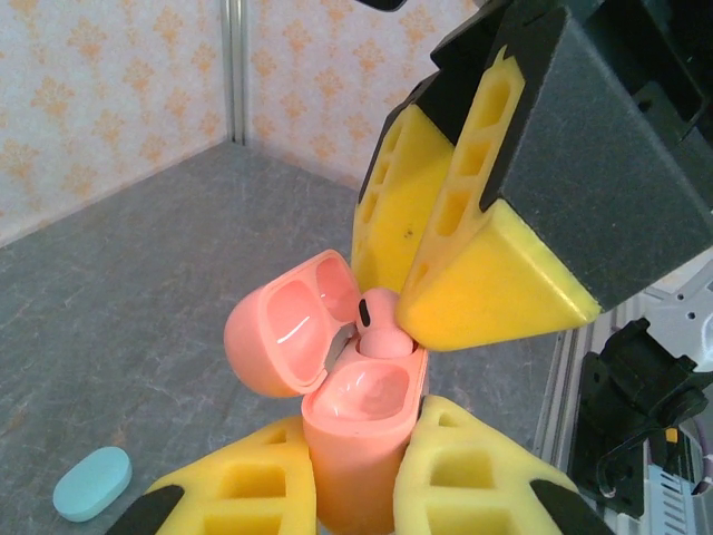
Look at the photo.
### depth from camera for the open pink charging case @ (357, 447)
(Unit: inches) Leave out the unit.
2.8

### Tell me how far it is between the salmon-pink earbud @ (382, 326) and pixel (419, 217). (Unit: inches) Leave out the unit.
1.9

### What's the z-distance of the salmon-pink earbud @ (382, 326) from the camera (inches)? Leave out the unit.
4.1

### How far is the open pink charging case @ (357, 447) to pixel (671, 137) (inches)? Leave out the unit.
3.6

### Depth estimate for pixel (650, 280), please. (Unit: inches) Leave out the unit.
3.5

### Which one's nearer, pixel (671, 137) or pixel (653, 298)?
pixel (671, 137)

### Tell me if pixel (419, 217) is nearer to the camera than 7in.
Yes.

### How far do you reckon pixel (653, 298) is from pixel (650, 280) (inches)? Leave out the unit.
28.7

